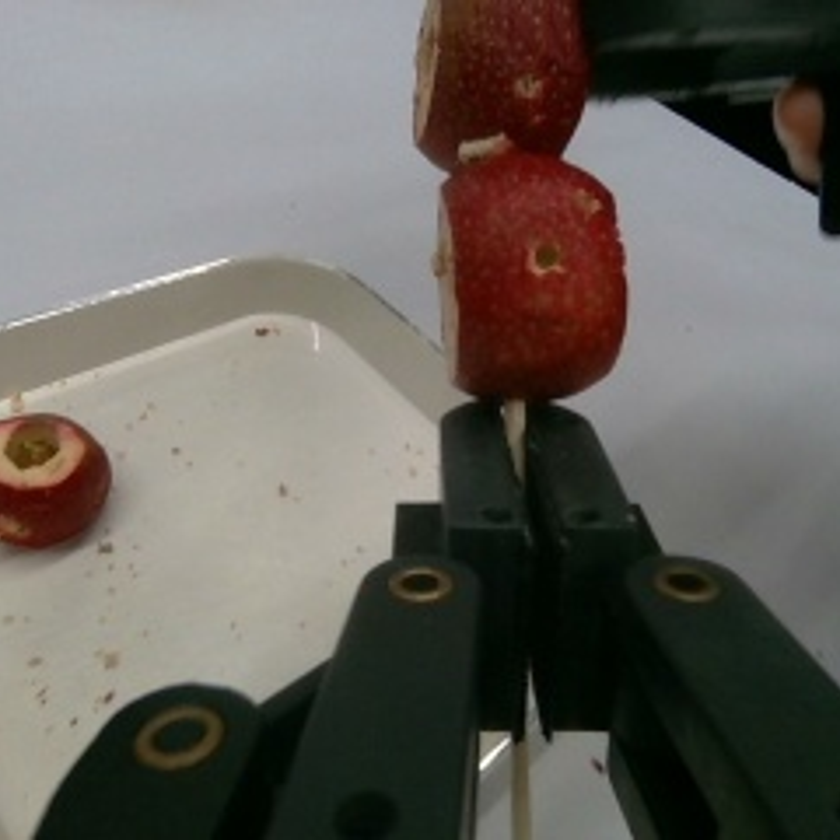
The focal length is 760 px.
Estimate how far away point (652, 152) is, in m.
0.424
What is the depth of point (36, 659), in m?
0.148
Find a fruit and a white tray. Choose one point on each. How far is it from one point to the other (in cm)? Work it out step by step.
Fruit: at (36, 463), depth: about 16.0 cm
White tray: at (257, 390), depth: about 21.4 cm
Offset across the image: about 3.9 cm
Depth offset = 21.4 - 16.0 = 5.4 cm
Straight-line distance = sqrt(offset across the image^2 + depth offset^2) = sqrt(3.9^2 + 5.4^2) = 6.7 cm
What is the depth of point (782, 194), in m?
0.427
